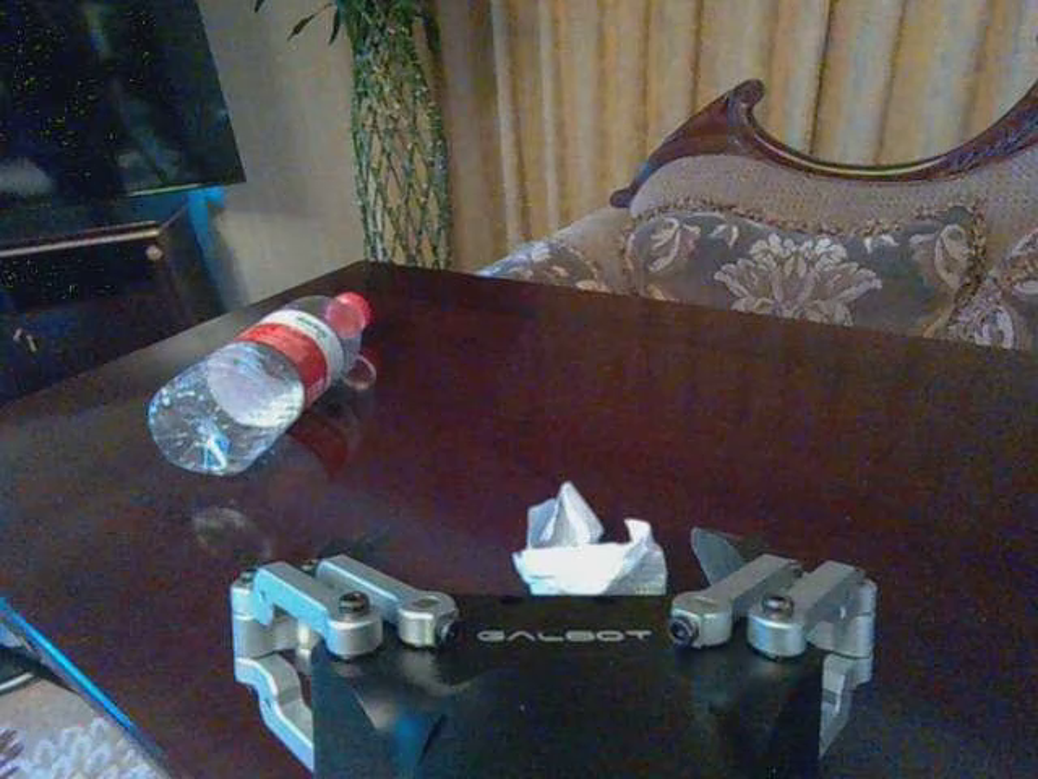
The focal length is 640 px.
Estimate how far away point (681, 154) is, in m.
1.60
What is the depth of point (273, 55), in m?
2.41
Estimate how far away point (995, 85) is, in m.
1.61
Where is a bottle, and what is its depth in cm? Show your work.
Location: (258, 382)
Opposite edges: (236, 336), (294, 423)
Size in pixels = √((294 − 236)² + (423 − 336)²) = 105 px
Physical size ≈ 5.9 cm
Depth = focal length × physical size ÷ size in pixels = 640 × 5.9 ÷ 105 = 36.0 cm
